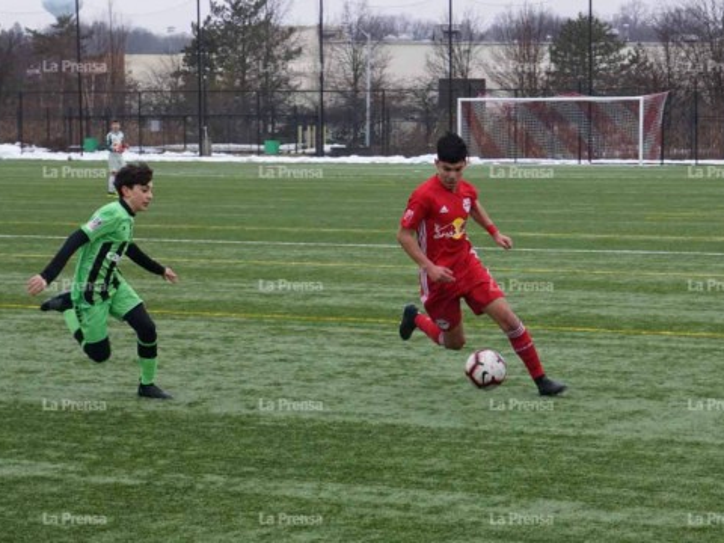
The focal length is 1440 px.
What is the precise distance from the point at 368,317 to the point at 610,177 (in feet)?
86.1

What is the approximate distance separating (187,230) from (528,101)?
30677 mm

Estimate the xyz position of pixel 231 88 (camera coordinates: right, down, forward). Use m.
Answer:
(-6.61, -9.29, 72.99)

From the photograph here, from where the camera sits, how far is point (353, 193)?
104 ft

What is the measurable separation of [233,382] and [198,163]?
41.2 m

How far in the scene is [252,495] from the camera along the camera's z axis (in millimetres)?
7038

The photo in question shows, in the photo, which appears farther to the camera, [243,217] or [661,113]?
[661,113]

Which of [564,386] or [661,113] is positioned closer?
[564,386]

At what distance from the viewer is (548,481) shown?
7218 mm

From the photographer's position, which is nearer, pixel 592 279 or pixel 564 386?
pixel 564 386

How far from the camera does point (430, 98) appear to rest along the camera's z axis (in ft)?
210

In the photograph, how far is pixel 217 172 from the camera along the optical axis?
43.4 meters

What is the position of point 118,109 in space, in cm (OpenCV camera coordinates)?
(-1211, -807, 7175)

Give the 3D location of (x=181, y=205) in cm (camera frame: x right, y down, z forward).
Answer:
(-351, -128, 2806)

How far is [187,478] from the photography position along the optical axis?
738cm

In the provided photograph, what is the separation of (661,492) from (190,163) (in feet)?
146

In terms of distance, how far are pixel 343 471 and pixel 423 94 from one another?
55026 millimetres

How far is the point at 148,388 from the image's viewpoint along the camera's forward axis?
949cm

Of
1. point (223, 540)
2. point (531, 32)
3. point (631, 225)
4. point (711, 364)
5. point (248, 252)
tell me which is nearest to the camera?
point (223, 540)

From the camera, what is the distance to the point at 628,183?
116 feet

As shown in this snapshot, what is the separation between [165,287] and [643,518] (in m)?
9.60

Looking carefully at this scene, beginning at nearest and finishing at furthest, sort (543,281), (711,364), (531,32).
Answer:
(711,364), (543,281), (531,32)

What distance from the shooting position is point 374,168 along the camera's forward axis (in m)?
46.3
